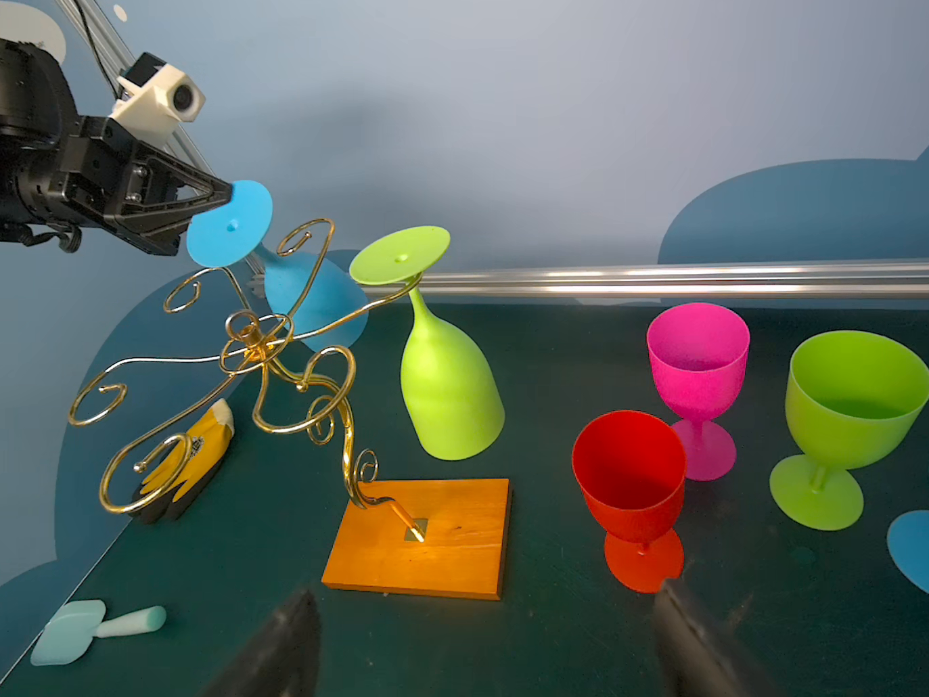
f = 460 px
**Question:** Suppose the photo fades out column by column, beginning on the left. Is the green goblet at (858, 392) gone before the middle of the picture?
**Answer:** No

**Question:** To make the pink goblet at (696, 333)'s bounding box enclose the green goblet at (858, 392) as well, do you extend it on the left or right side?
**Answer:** Right

